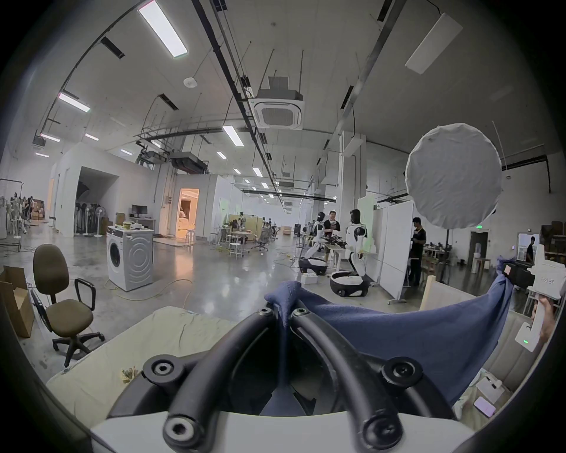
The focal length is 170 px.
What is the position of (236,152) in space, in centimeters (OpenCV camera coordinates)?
(-226.7, -361.9, 738.9)

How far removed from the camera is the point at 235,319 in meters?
1.769

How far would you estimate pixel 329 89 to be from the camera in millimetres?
3747

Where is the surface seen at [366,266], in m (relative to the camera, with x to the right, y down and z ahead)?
(2.222, 1.040, 4.047)

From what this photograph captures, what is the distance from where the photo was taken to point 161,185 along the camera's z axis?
5.960m

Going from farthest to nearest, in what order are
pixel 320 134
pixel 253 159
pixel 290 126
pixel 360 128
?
1. pixel 253 159
2. pixel 320 134
3. pixel 360 128
4. pixel 290 126

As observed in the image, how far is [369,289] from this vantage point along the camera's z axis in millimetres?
2981

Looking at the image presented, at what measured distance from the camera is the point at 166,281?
92.98 inches

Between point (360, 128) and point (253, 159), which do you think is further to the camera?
point (253, 159)

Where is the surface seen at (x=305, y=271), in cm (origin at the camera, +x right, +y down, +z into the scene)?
(53.0, 105.9, 389.4)

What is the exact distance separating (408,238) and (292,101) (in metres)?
3.100

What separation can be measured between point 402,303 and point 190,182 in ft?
27.581

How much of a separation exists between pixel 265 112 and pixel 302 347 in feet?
11.787

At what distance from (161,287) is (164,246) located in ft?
11.314

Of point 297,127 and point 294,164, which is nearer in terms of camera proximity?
point 297,127

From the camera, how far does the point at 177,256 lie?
4105 mm

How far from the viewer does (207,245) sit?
6106 millimetres

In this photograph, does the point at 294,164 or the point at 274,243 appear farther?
the point at 294,164

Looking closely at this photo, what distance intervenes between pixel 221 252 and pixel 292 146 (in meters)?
5.823

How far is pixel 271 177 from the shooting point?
781.0cm

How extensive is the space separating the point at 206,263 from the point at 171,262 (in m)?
0.929

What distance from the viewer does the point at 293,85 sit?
3851mm

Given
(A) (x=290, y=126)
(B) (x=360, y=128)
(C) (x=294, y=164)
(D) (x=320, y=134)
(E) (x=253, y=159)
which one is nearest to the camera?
(A) (x=290, y=126)
